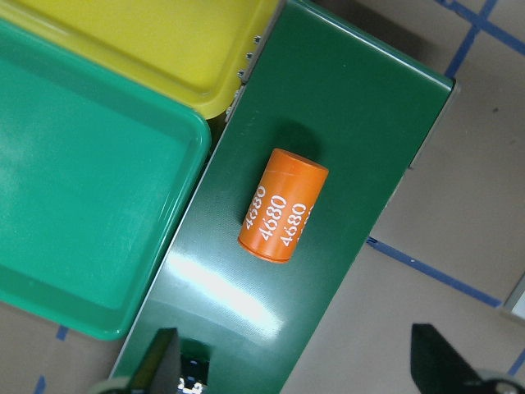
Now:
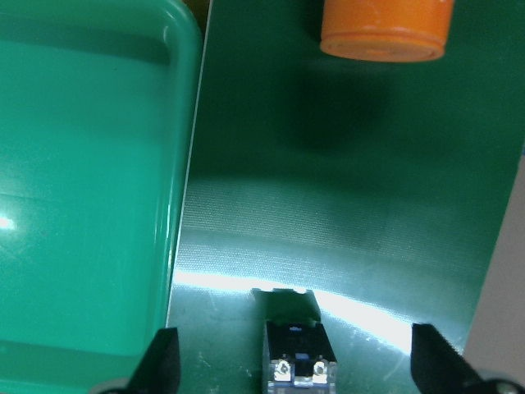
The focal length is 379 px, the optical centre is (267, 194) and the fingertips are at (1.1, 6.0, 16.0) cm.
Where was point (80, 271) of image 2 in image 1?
[96, 247]
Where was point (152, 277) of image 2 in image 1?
[140, 264]
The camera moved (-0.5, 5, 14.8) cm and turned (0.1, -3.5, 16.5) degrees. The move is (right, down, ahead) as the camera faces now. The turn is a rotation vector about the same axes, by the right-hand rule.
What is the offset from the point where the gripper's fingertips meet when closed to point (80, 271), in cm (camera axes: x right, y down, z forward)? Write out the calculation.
Same point in image 1: (96, 247)
Lens distortion: small
Without the rotation = (96, 247) rotated by (-0.1, 3.5, -16.5) degrees = (144, 288)
Parallax in x = 144 - 80 = 64 px
Pixels from centre = 144 - 267 = -123 px
Depth = (focal length × move right - pixels from centre × move ahead) / parallax = (379 × (-0.5) - (-123) × 14.8) / 64 = (-189.5 - (-1820.4)) / 64 = 1630.9 / 64 = 25.5 cm
Right of the camera = (x - centre x) × depth / focal length = (80 - 267) × 25.5 / 379 = -12.6 cm
Down from the camera = (y - centre y) × depth / focal length = (271 - 194) × 25.5 / 379 = 5.2 cm
From the fingertips = (right, down, depth) - fingertips = (-12.6, 5.2, 25.5) - (1.1, 6.0, 16.0) = (-13.7, -0.8, 9.5) cm
Would the fingertips close on that exact spot? no
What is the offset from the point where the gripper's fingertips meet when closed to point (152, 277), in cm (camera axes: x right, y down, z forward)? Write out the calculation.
Same point in image 1: (140, 264)
Lens distortion: small
Without the rotation = (140, 264) rotated by (-0.1, 3.5, -16.5) degrees = (190, 293)
Parallax in x = 190 - 152 = 38 px
Pixels from centre = 190 - 267 = -77 px
Depth = (focal length × move right - pixels from centre × move ahead) / parallax = (379 × (-0.5) - (-77) × 14.8) / 38 = (-189.5 - (-1139.6)) / 38 = 950.1 / 38 = 25.0 cm
Right of the camera = (x - centre x) × depth / focal length = (152 - 267) × 25.0 / 379 = -7.6 cm
Down from the camera = (y - centre y) × depth / focal length = (277 - 194) × 25.0 / 379 = 5.5 cm
From the fingertips = (right, down, depth) - fingertips = (-7.6, 5.5, 25.0) - (1.1, 6.0, 16.0) = (-8.7, -0.5, 9.0) cm
Would the fingertips close on that exact spot? no
